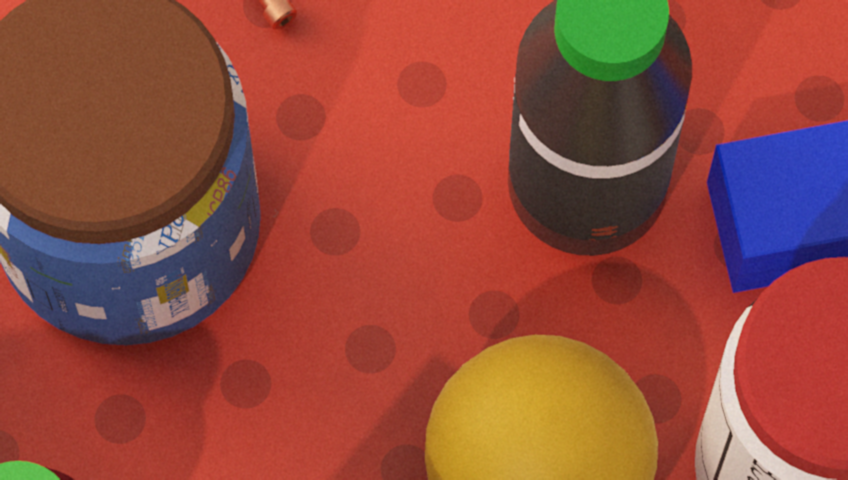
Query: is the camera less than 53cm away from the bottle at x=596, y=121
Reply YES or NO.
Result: NO
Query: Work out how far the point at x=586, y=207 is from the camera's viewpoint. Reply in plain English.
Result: In this image, the depth of the point at x=586, y=207 is roughly 93.6cm.
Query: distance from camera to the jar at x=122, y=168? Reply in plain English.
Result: The jar at x=122, y=168 sits 87.6cm from the camera.
